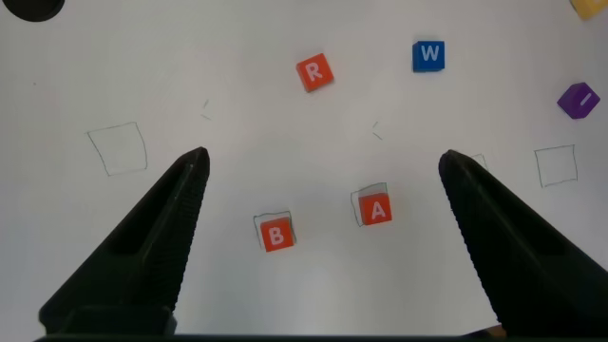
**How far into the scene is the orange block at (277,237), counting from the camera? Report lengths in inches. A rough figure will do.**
13

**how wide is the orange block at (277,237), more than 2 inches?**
no

